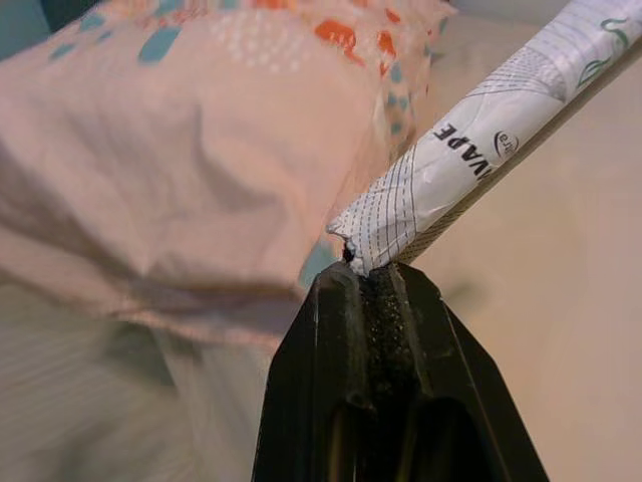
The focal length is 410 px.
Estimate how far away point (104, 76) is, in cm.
26.8
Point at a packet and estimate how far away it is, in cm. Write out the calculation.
Location: (482, 151)
Endpoints: (464, 98), (520, 160)
Size in the image = √((520 − 464)² + (160 − 98)²) = 84 px
Physical size ≈ 1.9 cm
Depth = focal length × physical size ÷ size in the image = 410 × 1.9 ÷ 84 = 9.3 cm
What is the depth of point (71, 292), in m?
0.350
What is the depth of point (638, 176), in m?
0.390
